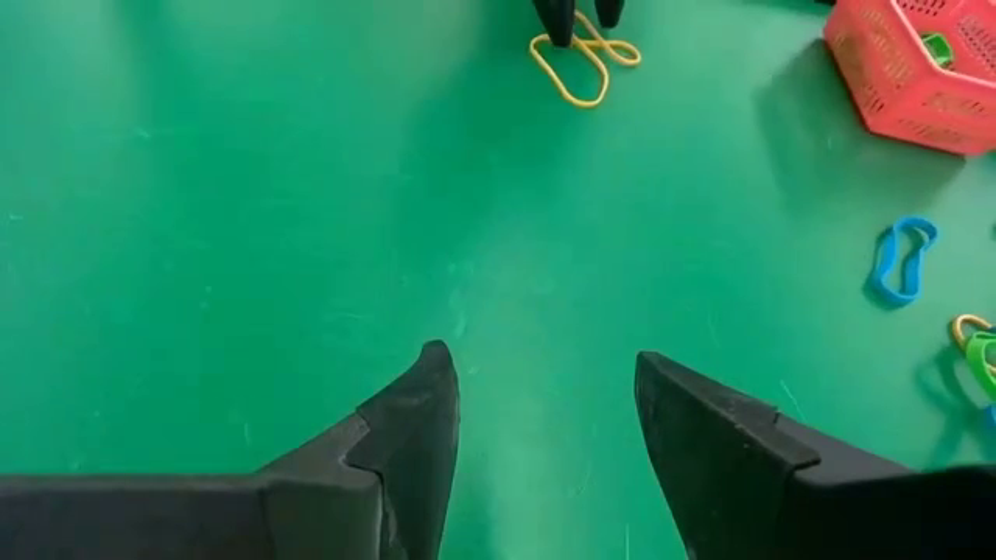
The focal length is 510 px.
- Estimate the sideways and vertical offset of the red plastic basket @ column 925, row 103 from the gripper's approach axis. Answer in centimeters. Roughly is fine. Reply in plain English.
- The alignment correction needed for the red plastic basket @ column 925, row 103 in the tool frame is 26 centimeters to the right and 5 centimeters up.
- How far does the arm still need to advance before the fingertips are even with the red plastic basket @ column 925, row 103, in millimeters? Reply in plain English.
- Only counting the approach direction, the red plastic basket @ column 925, row 103 is forward of the fingertip plane by 245 millimeters.
